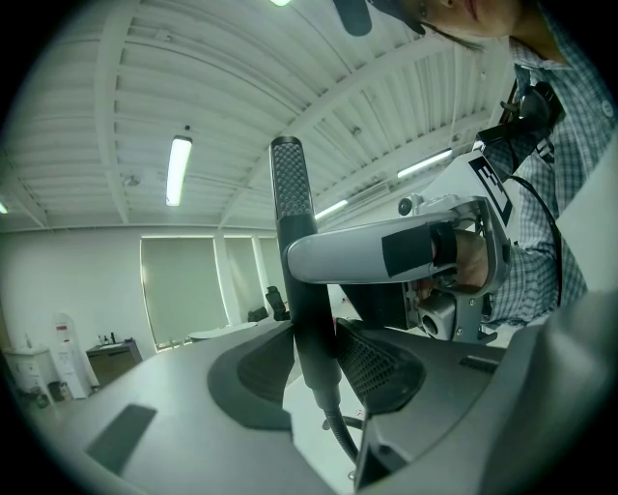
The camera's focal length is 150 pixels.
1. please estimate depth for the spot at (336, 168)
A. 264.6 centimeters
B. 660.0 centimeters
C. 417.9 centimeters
A.
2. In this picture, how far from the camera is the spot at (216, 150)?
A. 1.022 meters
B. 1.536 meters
B.
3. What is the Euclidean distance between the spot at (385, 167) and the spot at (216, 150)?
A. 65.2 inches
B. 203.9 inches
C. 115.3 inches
C.
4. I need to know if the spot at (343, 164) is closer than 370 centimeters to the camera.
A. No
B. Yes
B.
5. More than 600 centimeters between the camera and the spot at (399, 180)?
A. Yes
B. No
B.
